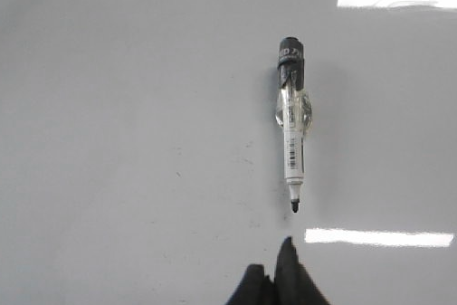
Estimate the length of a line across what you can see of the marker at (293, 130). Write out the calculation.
Actual span ≈ 13.5 cm
Opposite edges: (293, 38), (293, 211)
Span in pixels = 211 − 38 = 173 px
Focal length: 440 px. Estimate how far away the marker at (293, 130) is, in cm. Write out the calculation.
Distance from the camera = focal length × actual span / span in pixels = 440 × 13.5 / 173 = 34.3 cm
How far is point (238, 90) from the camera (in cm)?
37.2
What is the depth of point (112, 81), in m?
0.372
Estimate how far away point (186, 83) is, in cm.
37.2
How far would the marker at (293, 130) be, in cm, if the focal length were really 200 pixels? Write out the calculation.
Distance from the camera = focal length × actual span / span in pixels = 200 × 13.5 / 173 = 15.6 cm
